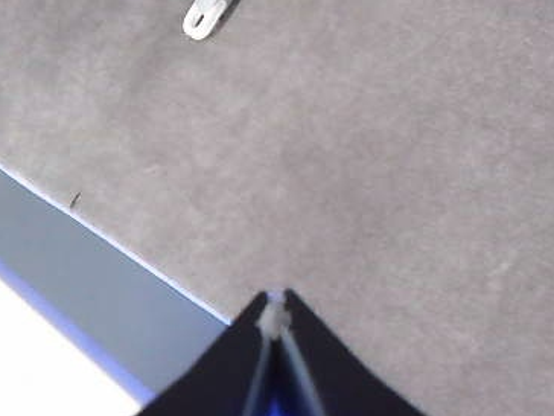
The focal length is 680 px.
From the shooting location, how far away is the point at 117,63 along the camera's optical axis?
387 millimetres

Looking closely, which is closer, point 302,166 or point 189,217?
point 302,166

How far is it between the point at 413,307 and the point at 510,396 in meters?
0.05

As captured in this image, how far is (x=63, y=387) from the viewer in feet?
1.13

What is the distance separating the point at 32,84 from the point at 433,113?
0.821 ft

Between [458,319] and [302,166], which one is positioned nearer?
[458,319]

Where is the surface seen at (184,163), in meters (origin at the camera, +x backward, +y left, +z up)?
(-0.347, 0.047, 0.022)

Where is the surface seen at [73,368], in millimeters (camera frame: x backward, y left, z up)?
(-345, 101, -79)

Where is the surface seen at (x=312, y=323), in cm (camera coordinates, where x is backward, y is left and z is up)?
(-11.5, -0.6, -1.9)

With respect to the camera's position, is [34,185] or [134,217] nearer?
[134,217]

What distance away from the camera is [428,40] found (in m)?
0.30

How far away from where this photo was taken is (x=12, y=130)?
1.354ft

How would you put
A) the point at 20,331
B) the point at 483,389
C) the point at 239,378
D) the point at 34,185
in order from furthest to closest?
the point at 34,185 > the point at 20,331 > the point at 483,389 > the point at 239,378

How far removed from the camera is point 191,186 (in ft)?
1.12

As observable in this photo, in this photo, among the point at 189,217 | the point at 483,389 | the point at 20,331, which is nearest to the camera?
the point at 483,389

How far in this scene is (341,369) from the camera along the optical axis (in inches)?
3.91

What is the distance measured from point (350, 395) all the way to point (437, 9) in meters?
0.25

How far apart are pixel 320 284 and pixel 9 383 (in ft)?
0.58

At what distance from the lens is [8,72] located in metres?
0.43

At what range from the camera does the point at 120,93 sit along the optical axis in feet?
1.25

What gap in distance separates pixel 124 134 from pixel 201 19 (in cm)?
7.6

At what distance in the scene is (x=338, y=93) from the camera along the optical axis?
0.32 m
